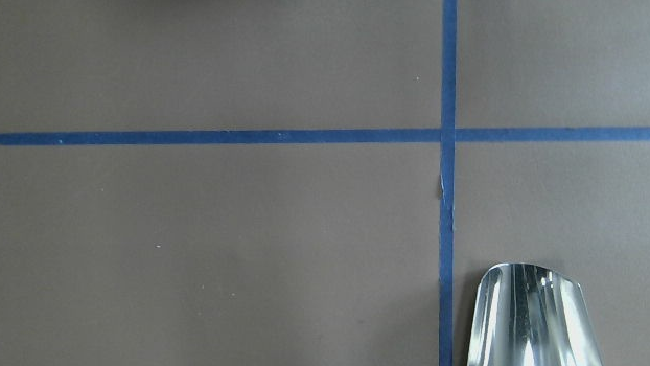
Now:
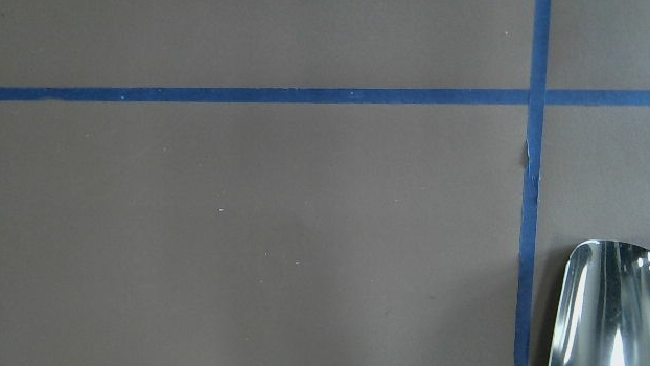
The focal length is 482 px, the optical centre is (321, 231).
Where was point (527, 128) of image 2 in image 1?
[440, 163]
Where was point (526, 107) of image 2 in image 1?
[438, 144]
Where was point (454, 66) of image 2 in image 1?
[372, 108]
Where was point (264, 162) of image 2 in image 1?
[199, 200]
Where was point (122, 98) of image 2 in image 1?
[60, 142]
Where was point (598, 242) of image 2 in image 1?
[508, 264]
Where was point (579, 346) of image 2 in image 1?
[494, 361]
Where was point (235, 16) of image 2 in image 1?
[168, 63]
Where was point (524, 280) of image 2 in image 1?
[444, 303]
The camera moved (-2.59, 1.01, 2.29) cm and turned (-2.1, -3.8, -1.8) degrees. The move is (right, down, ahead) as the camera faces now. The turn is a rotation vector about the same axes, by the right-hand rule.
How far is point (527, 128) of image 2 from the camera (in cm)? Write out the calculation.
In image 1: (440, 163)
Lens distortion: small
Without the rotation = (440, 163) rotated by (2.1, 3.8, 1.8) degrees = (478, 148)
Disparity in x = 478 - 527 = -49 px
Pixels from centre = 478 - 321 = 157 px
Depth = (focal length · move right - pixels from centre · move ahead) / disparity = (482 · (-2.59) - 157 · 2.29) / (-49) = (-1248.38 - 359.53) / (-49) = -1607.91 / (-49) = 32.8 cm
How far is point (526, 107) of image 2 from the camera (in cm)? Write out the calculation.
In image 1: (438, 144)
Lens distortion: small
Without the rotation = (438, 144) rotated by (2.1, 3.8, 1.8) degrees = (477, 128)
Disparity in x = 477 - 526 = -49 px
Pixels from centre = 477 - 321 = 156 px
Depth = (focal length · move right - pixels from centre · move ahead) / disparity = (482 · (-2.59) - 156 · 2.29) / (-49) = (-1248.38 - 357.24) / (-49) = -1605.62 / (-49) = 32.8 cm
